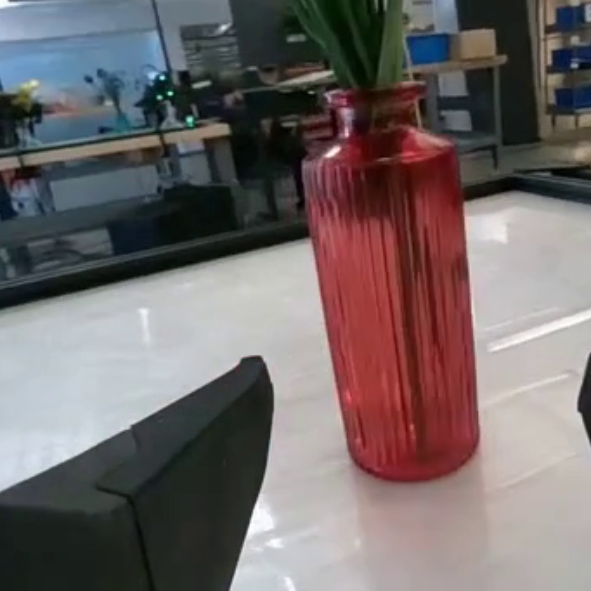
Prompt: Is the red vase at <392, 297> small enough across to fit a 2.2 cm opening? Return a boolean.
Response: false

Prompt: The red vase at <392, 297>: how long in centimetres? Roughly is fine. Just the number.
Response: 13

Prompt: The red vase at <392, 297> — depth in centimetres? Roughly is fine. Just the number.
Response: 18

